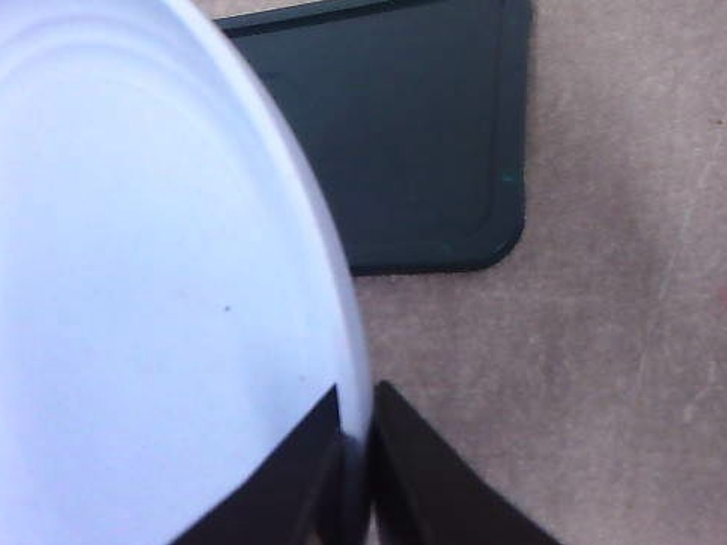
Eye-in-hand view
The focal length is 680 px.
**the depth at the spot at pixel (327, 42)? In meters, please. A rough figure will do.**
Roughly 0.36 m

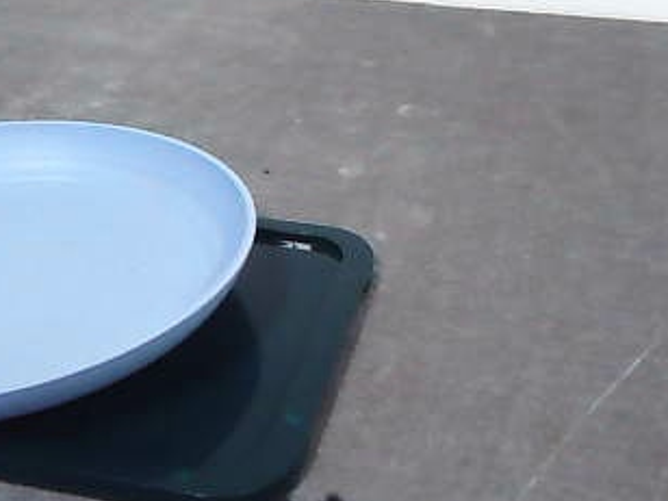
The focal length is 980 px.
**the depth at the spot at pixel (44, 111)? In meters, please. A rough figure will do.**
Roughly 0.53 m

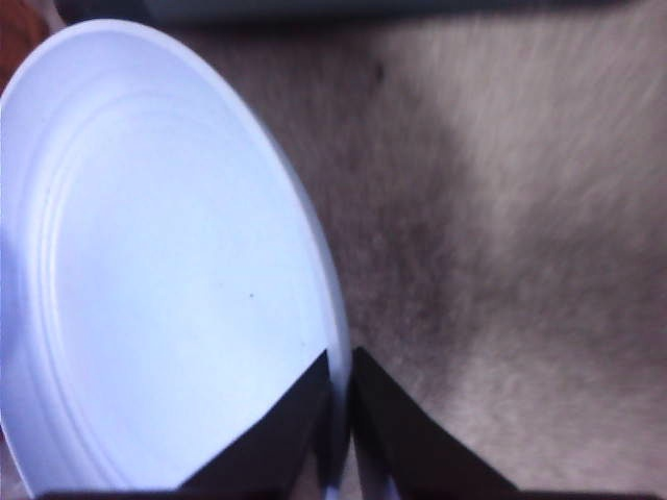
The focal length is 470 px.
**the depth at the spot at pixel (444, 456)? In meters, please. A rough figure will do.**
Roughly 0.07 m

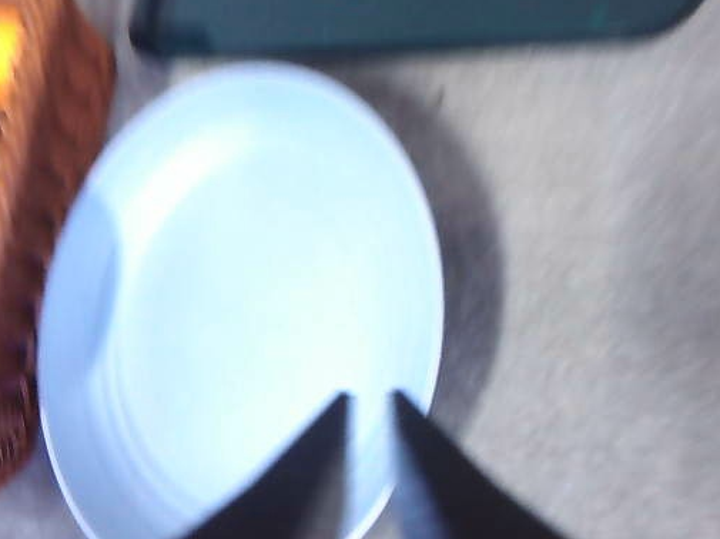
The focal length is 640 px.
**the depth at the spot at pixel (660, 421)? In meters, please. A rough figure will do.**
Roughly 0.18 m

